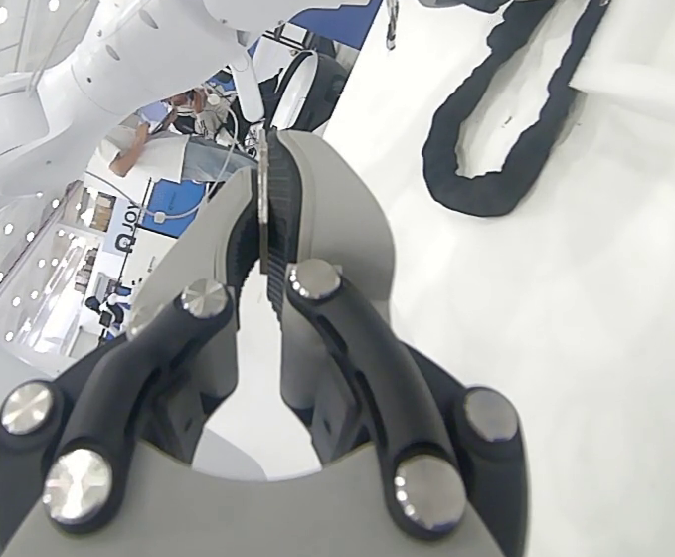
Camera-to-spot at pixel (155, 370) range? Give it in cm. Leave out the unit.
7.6

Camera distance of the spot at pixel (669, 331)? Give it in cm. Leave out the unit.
27.2

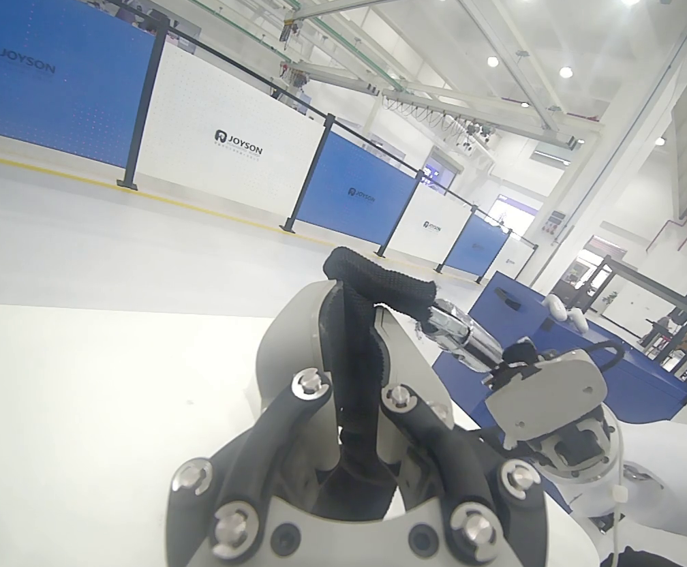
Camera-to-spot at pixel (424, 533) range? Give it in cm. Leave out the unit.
5.9

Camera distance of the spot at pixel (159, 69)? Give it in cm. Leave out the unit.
255.6

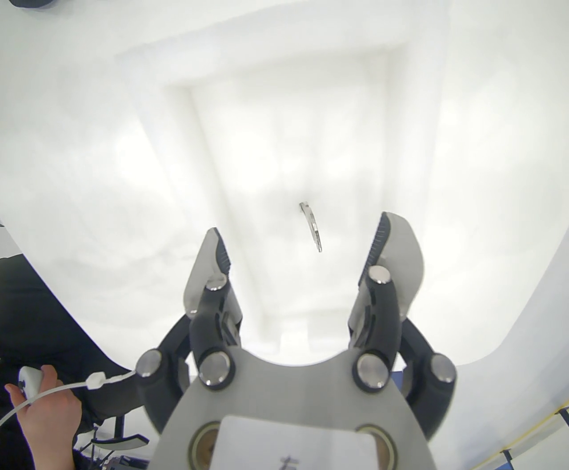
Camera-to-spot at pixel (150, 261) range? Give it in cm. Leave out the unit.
21.0

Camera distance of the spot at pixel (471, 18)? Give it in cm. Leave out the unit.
11.6

